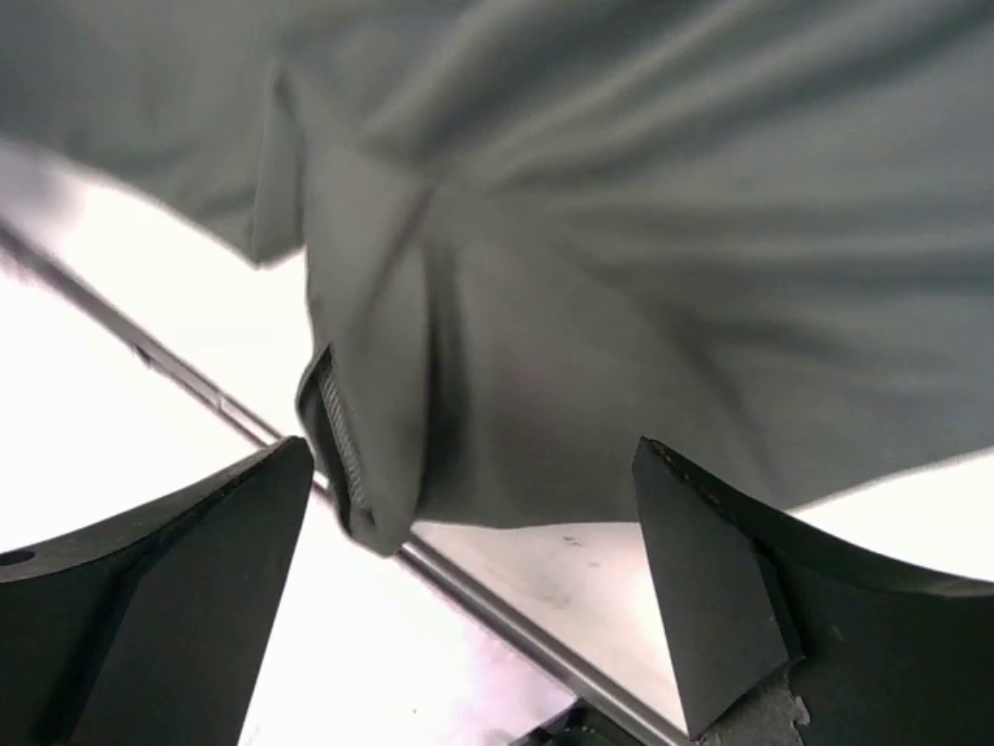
* **L/R offset to the metal strip at pixel (513, 614):** 1.3cm right
